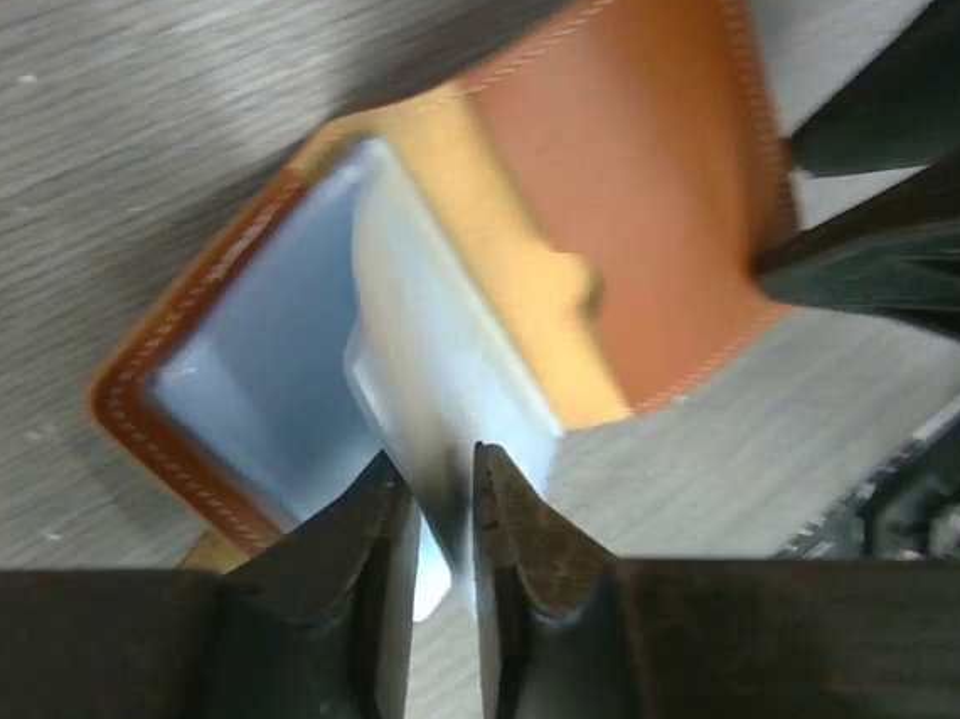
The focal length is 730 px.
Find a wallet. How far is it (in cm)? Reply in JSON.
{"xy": [586, 157], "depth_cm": 14.8}
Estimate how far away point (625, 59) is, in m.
0.141
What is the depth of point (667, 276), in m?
0.168
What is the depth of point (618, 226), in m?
0.157
